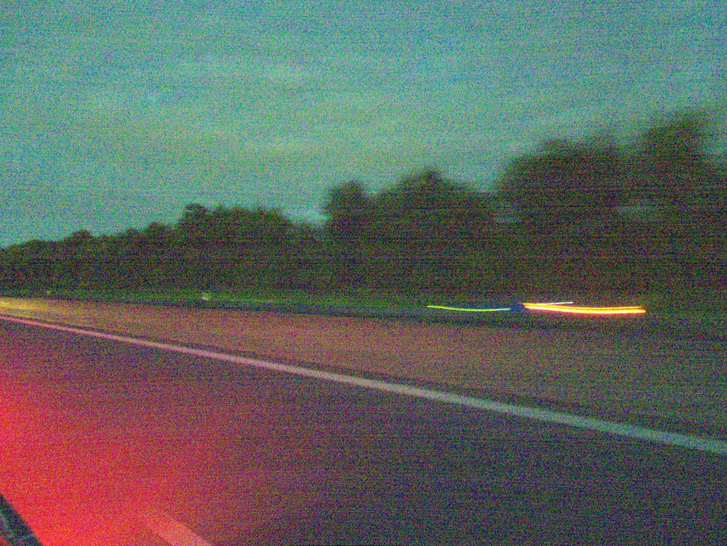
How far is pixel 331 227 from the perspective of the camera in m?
40.8

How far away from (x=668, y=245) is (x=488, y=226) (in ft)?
34.2

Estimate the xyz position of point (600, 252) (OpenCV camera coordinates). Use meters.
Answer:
(13.88, -1.18, 27.11)

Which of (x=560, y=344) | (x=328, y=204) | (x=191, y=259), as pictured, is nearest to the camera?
(x=560, y=344)

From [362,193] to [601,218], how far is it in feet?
63.1

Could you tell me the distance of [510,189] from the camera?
93.8ft

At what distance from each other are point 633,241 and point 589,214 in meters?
2.92

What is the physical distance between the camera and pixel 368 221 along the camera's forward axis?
40502 mm

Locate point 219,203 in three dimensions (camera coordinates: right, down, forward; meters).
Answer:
(-17.35, -8.14, 53.98)

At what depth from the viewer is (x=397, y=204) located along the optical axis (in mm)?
34556

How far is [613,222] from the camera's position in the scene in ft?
86.0

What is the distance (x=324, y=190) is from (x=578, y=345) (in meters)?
35.4

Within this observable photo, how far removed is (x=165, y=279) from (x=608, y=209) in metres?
52.3

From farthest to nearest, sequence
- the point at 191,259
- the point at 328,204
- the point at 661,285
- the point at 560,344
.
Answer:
the point at 191,259
the point at 328,204
the point at 661,285
the point at 560,344

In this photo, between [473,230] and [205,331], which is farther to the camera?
[473,230]

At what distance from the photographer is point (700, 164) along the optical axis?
24.2 m

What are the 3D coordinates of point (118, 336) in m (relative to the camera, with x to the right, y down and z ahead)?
(-6.50, 1.64, 11.84)

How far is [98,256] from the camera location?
72.9 meters

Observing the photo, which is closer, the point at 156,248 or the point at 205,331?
the point at 205,331

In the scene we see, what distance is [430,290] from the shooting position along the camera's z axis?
3410cm

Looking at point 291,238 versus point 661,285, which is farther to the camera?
point 291,238

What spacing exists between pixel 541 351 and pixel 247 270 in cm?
4547

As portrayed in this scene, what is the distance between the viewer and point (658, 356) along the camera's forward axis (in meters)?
4.76
